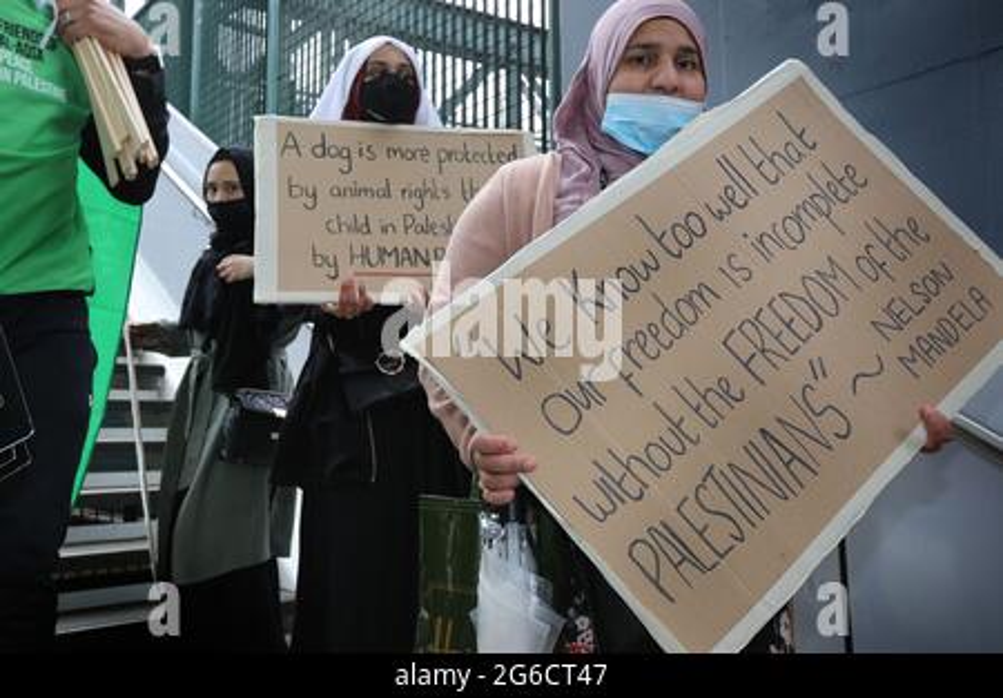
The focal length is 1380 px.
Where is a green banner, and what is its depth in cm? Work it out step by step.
Pixel: (110, 288)
Opposite edges: (74, 498), (101, 181)
Span in pixels = sqrt((101 - 74)^2 + (498 - 181)^2) = 318 px
Physical span: about 66.6 cm
Depth = focal length * physical span / span in pixels = 1380 * 66.6 / 318 = 289.0 cm
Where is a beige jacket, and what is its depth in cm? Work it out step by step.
Pixel: (489, 250)
Opposite edges: (435, 415), (524, 159)
Span in pixels = sqrt((524 - 435)^2 + (415 - 159)^2) = 271 px
Physical span: about 42.9 cm
Depth = focal length * physical span / span in pixels = 1380 * 42.9 / 271 = 218.5 cm
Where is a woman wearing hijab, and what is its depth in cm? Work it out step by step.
Pixel: (362, 420)
Opposite edges: (357, 647), (380, 36)
Span in pixels = sqrt((380 - 357)^2 + (647 - 36)^2) = 611 px
Physical span: about 125.7 cm
Depth = focal length * physical span / span in pixels = 1380 * 125.7 / 611 = 283.9 cm
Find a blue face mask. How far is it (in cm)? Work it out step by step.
Pixel: (647, 119)
Opposite edges: (602, 123), (703, 110)
Span in pixels = sqrt((703 - 602)^2 + (123 - 110)^2) = 102 px
Physical span: about 16.0 cm
Depth = focal length * physical span / span in pixels = 1380 * 16.0 / 102 = 216.5 cm
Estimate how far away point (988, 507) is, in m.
2.949
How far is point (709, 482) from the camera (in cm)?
198.4
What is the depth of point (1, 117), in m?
2.192
